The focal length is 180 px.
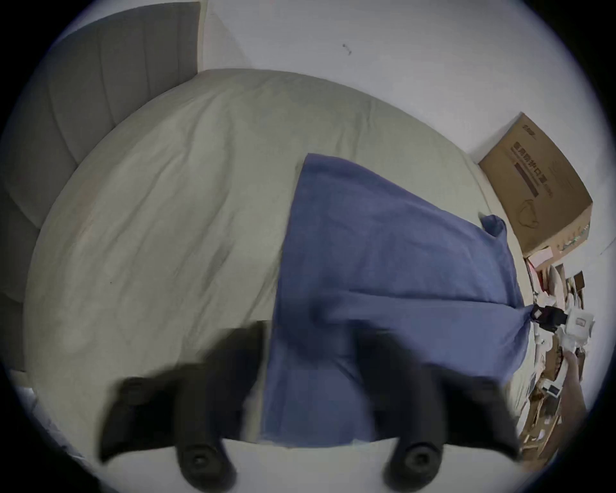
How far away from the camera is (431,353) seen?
0.503ft

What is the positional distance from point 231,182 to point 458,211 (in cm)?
41.2

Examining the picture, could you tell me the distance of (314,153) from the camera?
9.60 inches

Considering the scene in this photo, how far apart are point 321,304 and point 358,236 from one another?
0.085m

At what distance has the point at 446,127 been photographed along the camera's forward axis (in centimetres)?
59.1

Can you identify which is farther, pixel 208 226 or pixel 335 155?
pixel 335 155

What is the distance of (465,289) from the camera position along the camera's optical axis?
196 mm

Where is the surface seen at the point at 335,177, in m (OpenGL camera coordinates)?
(0.035, 0.091, -0.224)

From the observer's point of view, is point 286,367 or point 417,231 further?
point 417,231

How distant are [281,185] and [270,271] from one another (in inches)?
4.02

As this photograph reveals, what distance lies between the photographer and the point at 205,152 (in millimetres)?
201

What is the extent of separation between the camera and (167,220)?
0.493 ft

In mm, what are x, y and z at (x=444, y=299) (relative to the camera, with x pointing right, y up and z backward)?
(170, -65, -181)

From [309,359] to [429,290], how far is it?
15.6 centimetres

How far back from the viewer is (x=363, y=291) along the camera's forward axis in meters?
0.157

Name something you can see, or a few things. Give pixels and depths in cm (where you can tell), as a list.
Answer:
- shirt (366, 249): 18.2 cm
- grey padded headboard (100, 117)

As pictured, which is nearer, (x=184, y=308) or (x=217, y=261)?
(x=184, y=308)

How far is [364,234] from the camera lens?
0.190 m
